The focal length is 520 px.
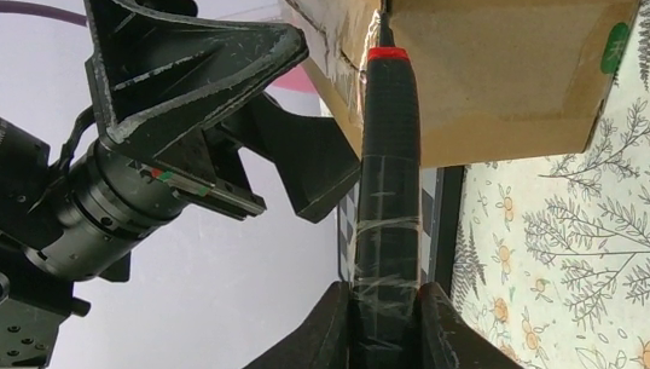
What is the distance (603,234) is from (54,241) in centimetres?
29.3

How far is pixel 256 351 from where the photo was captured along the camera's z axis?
3.022 ft

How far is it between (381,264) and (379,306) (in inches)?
0.40

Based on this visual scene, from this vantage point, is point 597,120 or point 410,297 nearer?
point 410,297

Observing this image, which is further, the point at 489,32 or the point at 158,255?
the point at 158,255

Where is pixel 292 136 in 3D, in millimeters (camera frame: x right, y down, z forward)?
(-18, -28, 320)

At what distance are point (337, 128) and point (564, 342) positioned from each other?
0.603ft

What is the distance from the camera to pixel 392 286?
0.120 metres

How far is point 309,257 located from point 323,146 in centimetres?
66.4

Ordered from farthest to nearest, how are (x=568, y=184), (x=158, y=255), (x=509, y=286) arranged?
(x=158, y=255), (x=509, y=286), (x=568, y=184)

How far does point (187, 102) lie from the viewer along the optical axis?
0.715ft

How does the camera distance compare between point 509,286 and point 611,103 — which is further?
point 509,286

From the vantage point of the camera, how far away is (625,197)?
234 millimetres

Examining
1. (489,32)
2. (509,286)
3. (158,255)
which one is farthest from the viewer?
(158,255)

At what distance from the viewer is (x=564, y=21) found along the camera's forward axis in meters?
0.215

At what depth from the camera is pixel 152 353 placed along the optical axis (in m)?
0.887

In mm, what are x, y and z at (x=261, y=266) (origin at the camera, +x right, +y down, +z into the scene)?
(-109, 146, 933)

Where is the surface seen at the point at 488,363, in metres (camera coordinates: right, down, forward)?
(0.026, 0.028, 0.079)

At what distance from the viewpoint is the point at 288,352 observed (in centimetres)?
8.9

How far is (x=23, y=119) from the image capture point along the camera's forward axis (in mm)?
878

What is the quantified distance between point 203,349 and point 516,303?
68.8 cm

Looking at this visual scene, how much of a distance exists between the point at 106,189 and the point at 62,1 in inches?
29.21

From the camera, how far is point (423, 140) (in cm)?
23.8
